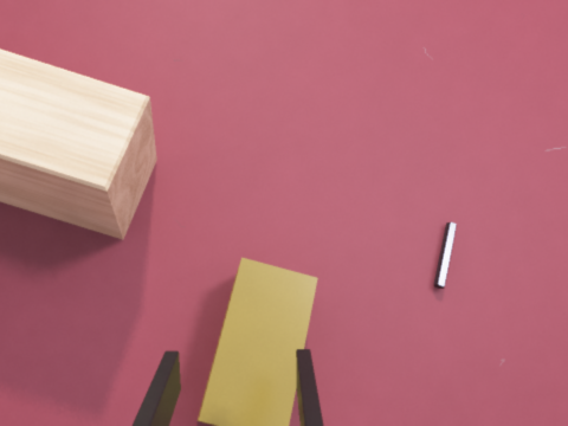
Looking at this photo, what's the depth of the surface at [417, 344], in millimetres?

Approx. 213 millimetres

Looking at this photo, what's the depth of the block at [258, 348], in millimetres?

Approx. 177 millimetres

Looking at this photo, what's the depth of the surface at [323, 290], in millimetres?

Approx. 215 millimetres

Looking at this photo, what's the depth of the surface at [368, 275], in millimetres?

Approx. 221 millimetres

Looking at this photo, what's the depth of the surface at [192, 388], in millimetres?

Approx. 191 millimetres

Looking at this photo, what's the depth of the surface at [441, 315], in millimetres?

Approx. 220 millimetres

